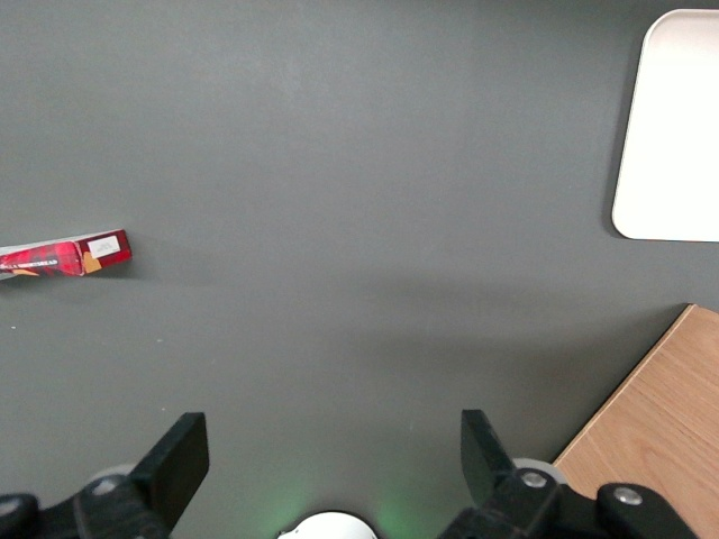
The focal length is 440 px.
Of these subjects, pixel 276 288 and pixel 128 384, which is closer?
pixel 276 288

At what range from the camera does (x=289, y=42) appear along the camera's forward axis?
519 mm

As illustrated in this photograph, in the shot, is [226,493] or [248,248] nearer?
[248,248]

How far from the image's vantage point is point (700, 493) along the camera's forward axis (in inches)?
18.06

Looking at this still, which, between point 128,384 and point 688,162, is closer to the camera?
point 688,162

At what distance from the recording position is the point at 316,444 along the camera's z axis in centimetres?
66.7

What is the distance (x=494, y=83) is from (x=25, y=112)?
0.584m

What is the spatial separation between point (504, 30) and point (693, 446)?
52.5cm

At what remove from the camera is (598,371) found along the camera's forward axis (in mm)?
629

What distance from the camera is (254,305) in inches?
23.96

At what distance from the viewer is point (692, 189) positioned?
0.556 metres

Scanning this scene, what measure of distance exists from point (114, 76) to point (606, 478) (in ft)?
2.637

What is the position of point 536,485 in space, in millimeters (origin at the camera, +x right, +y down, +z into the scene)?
(40, 49, 100)

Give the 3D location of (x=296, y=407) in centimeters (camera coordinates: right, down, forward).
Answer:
(-10.0, 19.7, 65.0)

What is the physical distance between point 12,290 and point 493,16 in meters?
0.728

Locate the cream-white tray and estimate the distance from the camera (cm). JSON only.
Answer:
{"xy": [674, 125], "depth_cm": 53.6}

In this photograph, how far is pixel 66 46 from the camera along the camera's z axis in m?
0.523

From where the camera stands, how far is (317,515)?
693mm

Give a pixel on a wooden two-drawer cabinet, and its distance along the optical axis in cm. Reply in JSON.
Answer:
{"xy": [658, 426], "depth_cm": 53.8}
